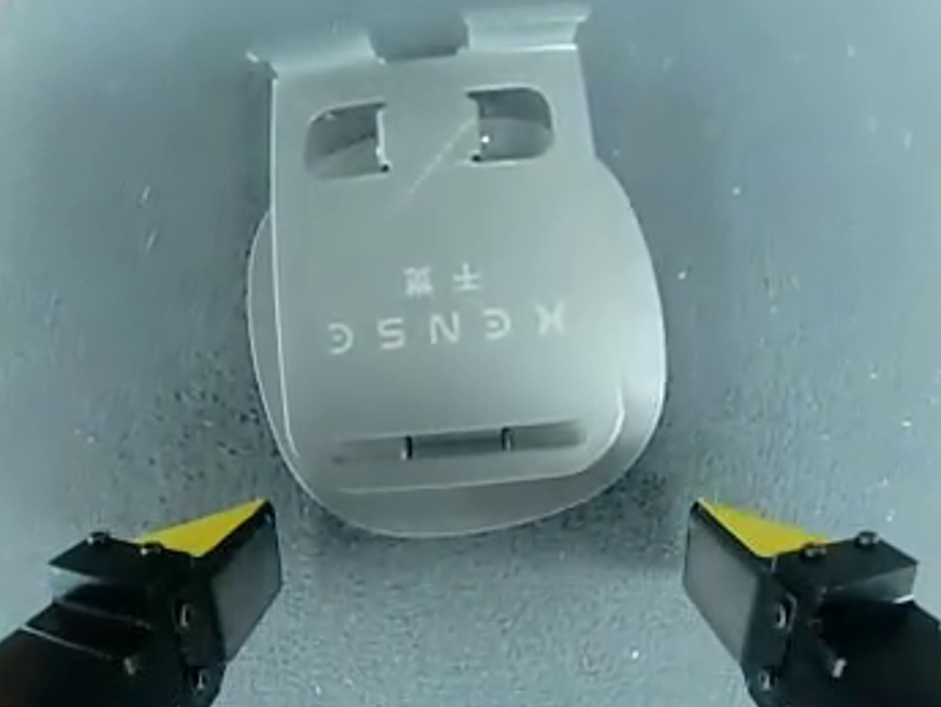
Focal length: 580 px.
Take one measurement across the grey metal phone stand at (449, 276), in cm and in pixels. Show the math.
Physical span ≈ 8.7 cm
Edges: (249, 307), (648, 246)
Apparent span = √((648 − 249)² + (307 − 246)²) = 404 px
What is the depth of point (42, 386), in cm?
11.9
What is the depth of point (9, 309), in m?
0.12
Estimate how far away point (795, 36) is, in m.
0.12
